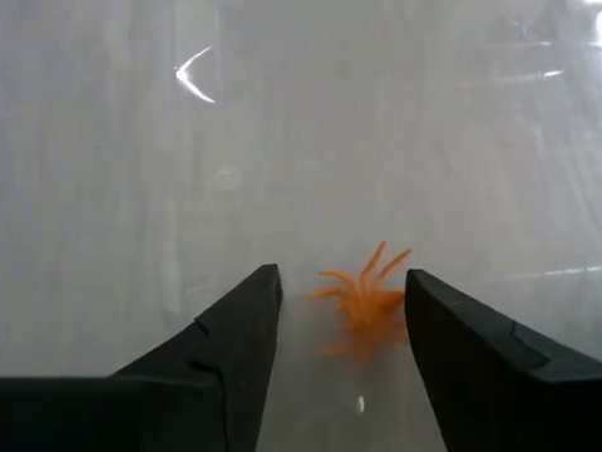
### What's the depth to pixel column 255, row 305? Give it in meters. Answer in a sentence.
Relative to the camera, pixel column 255, row 305 sits at a depth of 0.083 m.

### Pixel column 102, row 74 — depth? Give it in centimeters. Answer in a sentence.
Pixel column 102, row 74 sits 12.9 cm from the camera.

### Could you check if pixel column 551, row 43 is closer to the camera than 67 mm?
No.

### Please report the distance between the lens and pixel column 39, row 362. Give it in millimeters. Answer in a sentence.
The camera sees pixel column 39, row 362 at a depth of 102 mm.

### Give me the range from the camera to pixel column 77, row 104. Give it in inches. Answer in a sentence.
From the lens, pixel column 77, row 104 is about 4.9 in away.

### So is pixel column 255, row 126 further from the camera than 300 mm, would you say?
No.

